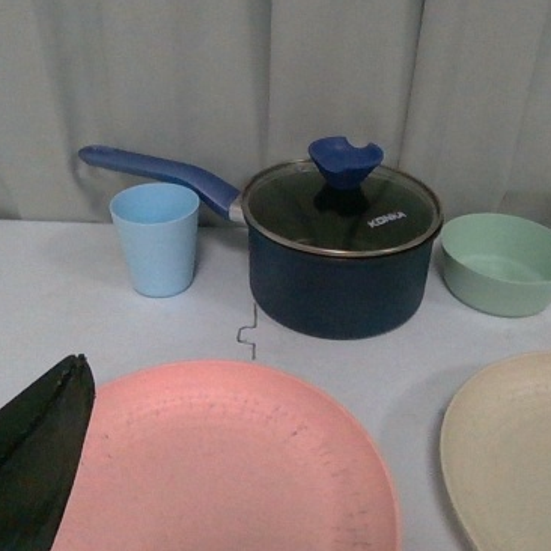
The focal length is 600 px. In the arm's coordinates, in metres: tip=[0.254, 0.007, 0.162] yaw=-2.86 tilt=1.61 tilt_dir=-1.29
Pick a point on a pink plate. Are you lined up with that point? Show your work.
Pink plate: at (219, 482)
Spot straight below the gripper: below the picture
Offset right in the picture: about -0.032 m
Offset up in the picture: about 0.181 m
Picture right, in the arm's axes = (cos(yaw), sin(yaw)) = (cos(-2.86), sin(-2.86)) = (-0.961, -0.278)
Picture up, in the arm's axes = (-sin(yaw), cos(yaw)) = (0.278, -0.961)
Move = offset right * picture right + offset up * picture up = -0.032 * (-0.961, -0.278) + 0.181 * (0.278, -0.961) = (0.081, -0.165) m
New position = tip + move = (0.254, 0.007) + (0.081, -0.165) = (0.335, -0.158) m
Distance to move = sqrt(0.081^2 + (-0.165)^2) = 0.184 m
Lined up (within 0.02 m)? 0.184 >= 0.02, so no
